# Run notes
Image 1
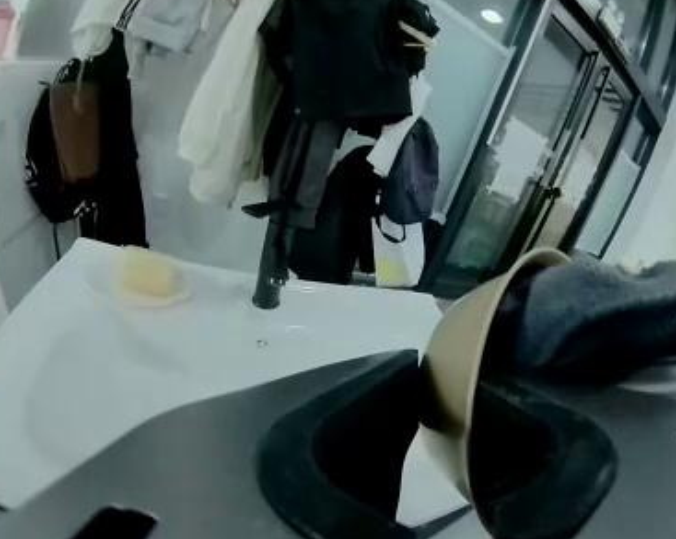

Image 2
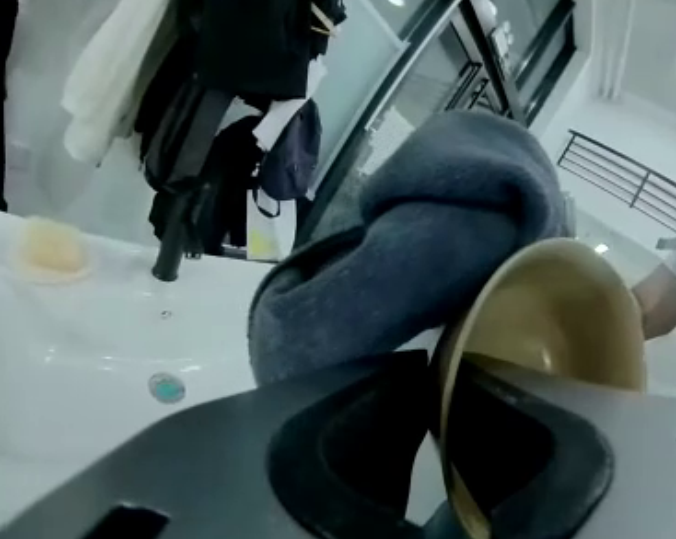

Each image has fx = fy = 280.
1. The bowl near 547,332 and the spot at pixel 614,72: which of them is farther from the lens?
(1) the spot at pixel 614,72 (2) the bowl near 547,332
1
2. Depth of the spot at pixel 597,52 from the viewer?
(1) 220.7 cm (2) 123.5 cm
1
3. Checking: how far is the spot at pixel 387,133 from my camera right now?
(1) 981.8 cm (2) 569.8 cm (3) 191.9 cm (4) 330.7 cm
3
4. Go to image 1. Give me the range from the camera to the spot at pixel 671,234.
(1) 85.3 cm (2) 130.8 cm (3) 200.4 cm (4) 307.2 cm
3
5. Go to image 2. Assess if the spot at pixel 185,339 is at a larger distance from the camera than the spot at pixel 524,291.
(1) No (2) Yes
2
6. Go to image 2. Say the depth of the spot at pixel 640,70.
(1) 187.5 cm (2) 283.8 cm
1
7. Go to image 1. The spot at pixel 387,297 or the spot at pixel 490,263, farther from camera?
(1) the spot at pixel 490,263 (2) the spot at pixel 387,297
1
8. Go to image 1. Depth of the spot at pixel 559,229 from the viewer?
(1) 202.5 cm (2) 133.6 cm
1
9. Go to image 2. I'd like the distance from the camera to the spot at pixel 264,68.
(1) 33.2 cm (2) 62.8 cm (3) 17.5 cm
2
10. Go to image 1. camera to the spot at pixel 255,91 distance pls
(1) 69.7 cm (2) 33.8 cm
1
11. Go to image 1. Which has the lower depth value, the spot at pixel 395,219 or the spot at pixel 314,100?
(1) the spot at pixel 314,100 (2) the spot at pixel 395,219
1
